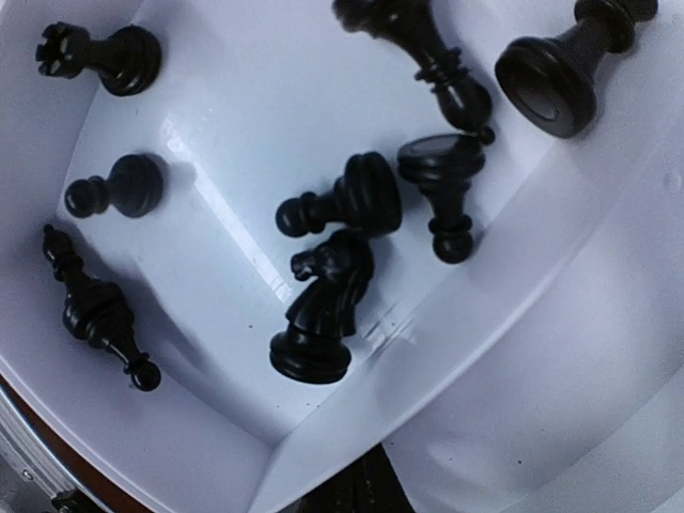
the surface at [644, 251] camera depth: 2.8 inches
Euclidean distance the surface at [644, 251] to the surface at [73, 119]: 6.0 inches
the surface at [171, 65] ↔ the surface at [150, 487] distance: 4.0 inches
farther from lens, the surface at [616, 87] or the surface at [534, 319]: The surface at [534, 319]
depth of the surface at [451, 202]: 2.7 inches
est. distance the surface at [616, 87] to the surface at [534, 319]: 2.2 inches
